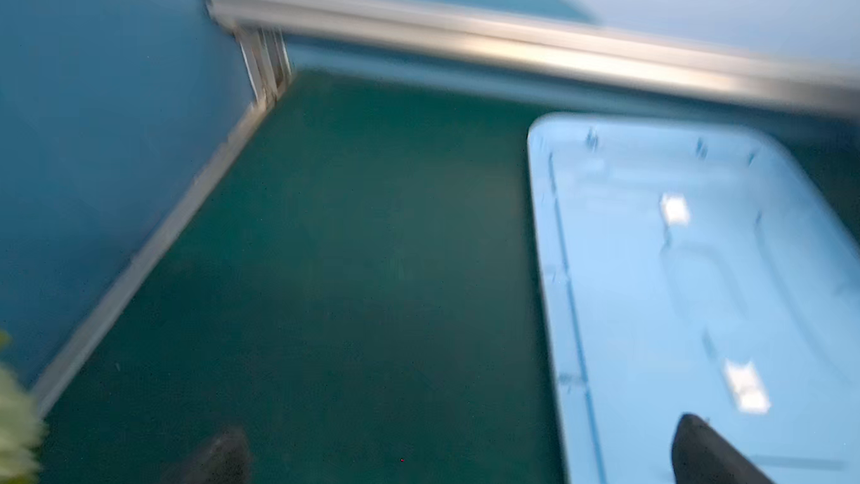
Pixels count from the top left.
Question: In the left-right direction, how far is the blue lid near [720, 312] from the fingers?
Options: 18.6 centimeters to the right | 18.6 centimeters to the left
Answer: 18.6 centimeters to the right

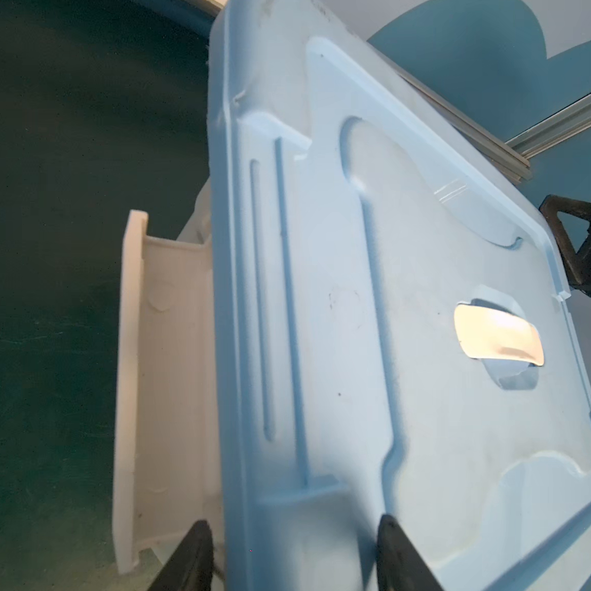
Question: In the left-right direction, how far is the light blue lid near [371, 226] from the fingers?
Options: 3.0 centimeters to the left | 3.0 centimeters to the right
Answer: 3.0 centimeters to the right

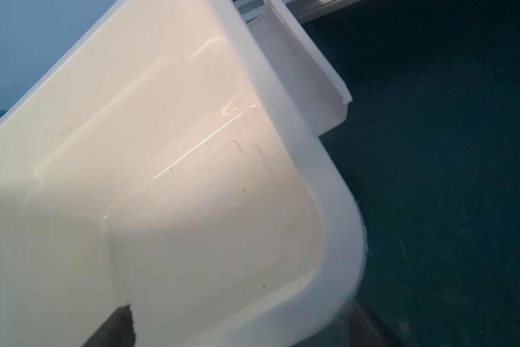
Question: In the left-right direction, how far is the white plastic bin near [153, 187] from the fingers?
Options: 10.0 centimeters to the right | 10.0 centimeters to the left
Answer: 10.0 centimeters to the left

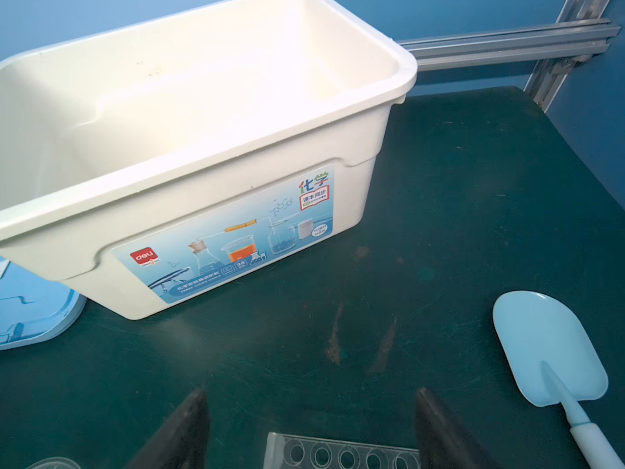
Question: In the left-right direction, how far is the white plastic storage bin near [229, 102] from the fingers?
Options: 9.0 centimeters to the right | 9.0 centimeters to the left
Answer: 9.0 centimeters to the left

